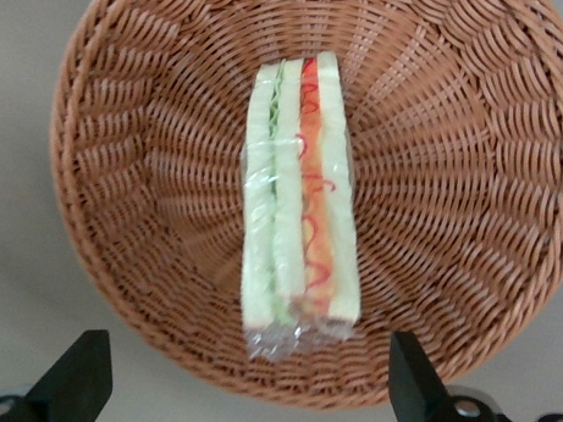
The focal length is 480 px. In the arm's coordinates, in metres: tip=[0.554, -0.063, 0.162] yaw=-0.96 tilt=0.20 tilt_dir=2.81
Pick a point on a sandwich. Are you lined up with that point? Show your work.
Sandwich: at (301, 206)
Spot straight below the gripper: (271, 294)
Offset right in the image ≈ 0.009 m
Offset up in the image ≈ 0.028 m
Image right, in the arm's axes = (cos(yaw), sin(yaw)) = (cos(-0.96), sin(-0.96)) = (0.574, -0.819)
Image up, in the arm's axes = (-sin(yaw), cos(yaw)) = (0.819, 0.574)
Move = offset right × image right + offset up × image up = 0.009 × (0.574, -0.819) + 0.028 × (0.819, 0.574) = (0.028, 0.009) m
Target = tip + move = (0.554, -0.063) + (0.028, 0.009) = (0.582, -0.054) m
Length of the move = √(0.028² + 0.009²) = 0.029 m
Lined up (within 0.02 m)? 0.029 ≥ 0.02, so no
